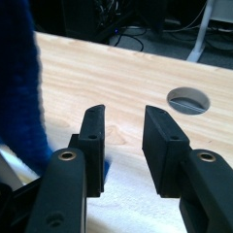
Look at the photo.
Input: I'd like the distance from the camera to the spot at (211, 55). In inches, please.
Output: 58.1 inches
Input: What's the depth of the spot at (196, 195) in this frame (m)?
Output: 0.065 metres
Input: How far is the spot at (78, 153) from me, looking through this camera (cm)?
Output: 7.1 centimetres
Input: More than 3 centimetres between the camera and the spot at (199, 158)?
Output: yes
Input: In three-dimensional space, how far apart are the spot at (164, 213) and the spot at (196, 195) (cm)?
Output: 11.9 centimetres
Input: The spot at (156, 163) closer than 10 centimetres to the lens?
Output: yes
